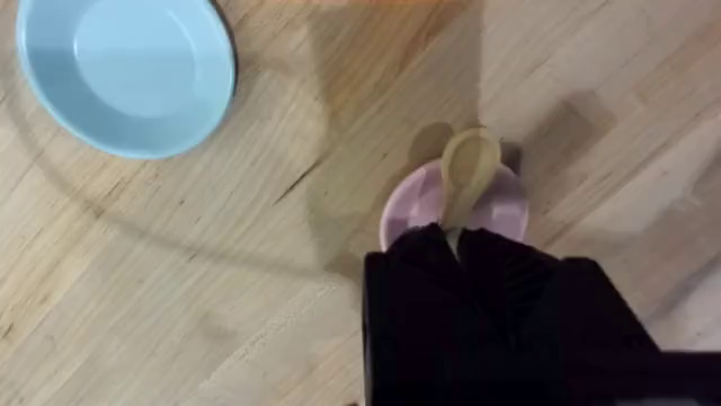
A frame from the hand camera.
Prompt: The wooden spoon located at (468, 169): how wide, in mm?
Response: Looks like 26 millimeters.

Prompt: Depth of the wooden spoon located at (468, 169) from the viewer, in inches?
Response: Maybe 8.2 inches.

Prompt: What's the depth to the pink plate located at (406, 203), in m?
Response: About 0.207 meters.

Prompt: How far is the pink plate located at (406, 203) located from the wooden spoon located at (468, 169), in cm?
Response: It comes to 3.6 centimeters.

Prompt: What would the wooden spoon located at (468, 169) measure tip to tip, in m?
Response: It's 0.043 meters long.

